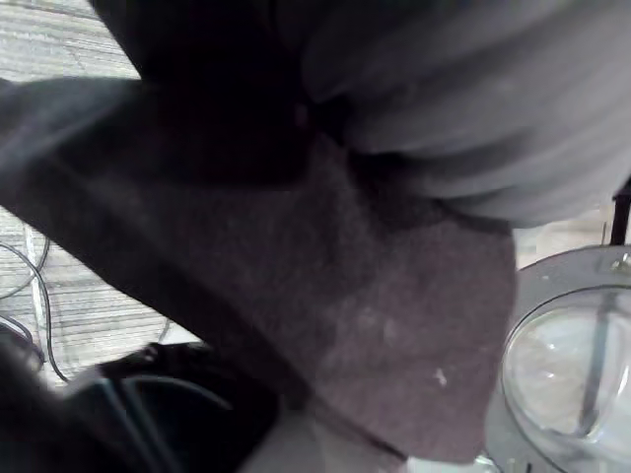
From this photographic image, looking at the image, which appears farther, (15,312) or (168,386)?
(15,312)

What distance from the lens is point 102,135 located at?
0.070 meters

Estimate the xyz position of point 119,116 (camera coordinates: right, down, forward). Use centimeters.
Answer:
(-4.8, -3.1, 7.1)

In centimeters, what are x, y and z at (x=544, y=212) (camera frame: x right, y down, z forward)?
(5.8, -0.9, 7.7)

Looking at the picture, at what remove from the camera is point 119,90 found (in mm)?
74

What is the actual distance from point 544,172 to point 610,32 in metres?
0.034

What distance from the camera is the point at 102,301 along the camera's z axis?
53.4 centimetres

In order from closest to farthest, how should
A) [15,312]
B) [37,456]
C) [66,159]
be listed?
1. [37,456]
2. [66,159]
3. [15,312]

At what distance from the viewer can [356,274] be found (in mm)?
72

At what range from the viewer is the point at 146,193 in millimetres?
70

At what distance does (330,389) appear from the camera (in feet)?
0.234

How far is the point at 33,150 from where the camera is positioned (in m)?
0.071

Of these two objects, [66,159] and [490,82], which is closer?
[490,82]

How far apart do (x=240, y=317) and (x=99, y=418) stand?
3.3 cm

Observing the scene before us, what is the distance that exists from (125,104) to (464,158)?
7.9 cm

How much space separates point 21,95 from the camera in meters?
0.080

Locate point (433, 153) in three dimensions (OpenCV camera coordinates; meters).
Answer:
(0.023, -0.019, 0.062)

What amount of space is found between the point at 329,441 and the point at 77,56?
66.5 cm

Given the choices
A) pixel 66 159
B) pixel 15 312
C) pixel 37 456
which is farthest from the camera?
pixel 15 312

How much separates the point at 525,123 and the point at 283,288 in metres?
0.069

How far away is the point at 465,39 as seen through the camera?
0.044 m

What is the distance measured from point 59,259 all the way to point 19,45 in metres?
0.334

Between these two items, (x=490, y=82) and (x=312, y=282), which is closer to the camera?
(x=490, y=82)
